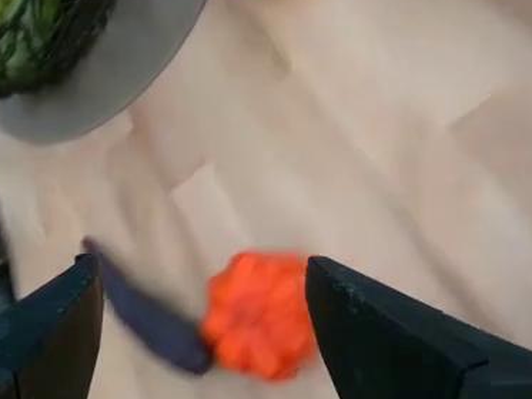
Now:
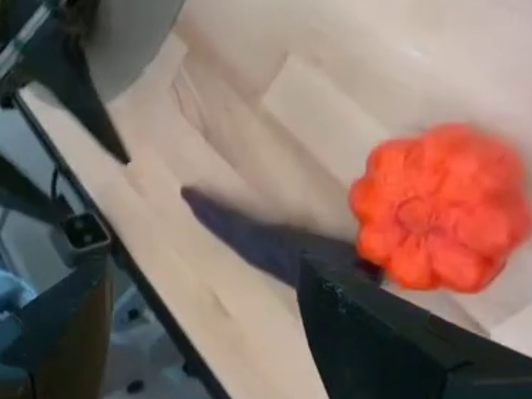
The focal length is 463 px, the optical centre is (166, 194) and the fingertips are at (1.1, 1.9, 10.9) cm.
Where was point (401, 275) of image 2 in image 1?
[225, 354]
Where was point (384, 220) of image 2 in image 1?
[226, 307]
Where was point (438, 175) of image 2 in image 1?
[270, 287]
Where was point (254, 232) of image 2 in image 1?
[130, 293]
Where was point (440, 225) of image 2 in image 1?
[260, 323]
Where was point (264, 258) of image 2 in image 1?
[131, 317]
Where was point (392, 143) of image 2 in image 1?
[249, 253]
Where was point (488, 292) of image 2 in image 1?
[282, 387]
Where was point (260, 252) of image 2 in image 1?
[129, 311]
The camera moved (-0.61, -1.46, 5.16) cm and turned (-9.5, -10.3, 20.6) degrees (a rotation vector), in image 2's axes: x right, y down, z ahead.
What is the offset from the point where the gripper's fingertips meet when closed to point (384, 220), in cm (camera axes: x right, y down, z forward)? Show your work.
In image 1: (226, 307)
Lens distortion: small
With the camera's turn undone = (226, 307) rotated by (9.5, 10.3, -20.6) degrees = (333, 189)
Parallax in x = 333 - 384 = -51 px
Pixels from centre = 333 - 166 = 167 px
Depth = (focal length * move right - pixels from centre * move ahead) / parallax = (463 * (-0.61) - 167 * 5.16) / (-51) = (-282.43 - 861.72) / (-51) = -1144.15 / (-51) = 22.4 cm
Right of the camera = (x - centre x) * depth / focal length = (384 - 166) * 22.4 / 463 = 10.5 cm
Down from the camera = (y - centre y) * depth / focal length = (220 - 194) * 22.4 / 463 = 1.3 cm
Offset = (right, down, depth) - fingertips = (10.5, 1.3, 22.4) - (1.1, 1.9, 10.9) = (9.4, -0.6, 11.5) cm
Between the fingers? no
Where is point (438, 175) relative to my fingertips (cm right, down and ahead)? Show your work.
In image 1: (270, 287)
Lens distortion: small
With the camera's turn undone = (270, 287) rotated by (9.5, 10.3, -20.6) degrees = (373, 154)
Parallax in x = 373 - 438 = -65 px
Pixels from centre = 373 - 166 = 207 px
Depth = (focal length * move right - pixels from centre * move ahead) / parallax = (463 * (-0.61) - 207 * 5.16) / (-65) = (-282.43 - 1068.12) / (-65) = -1350.55 / (-65) = 20.8 cm
Right of the camera ≈ 12.4 cm
Down from the camera ≈ -0.9 cm
Offset = (right, down, depth) - fingertips = (12.4, -0.9, 20.8) - (1.1, 1.9, 10.9) = (11.3, -2.8, 9.9) cm
Between the fingers? no
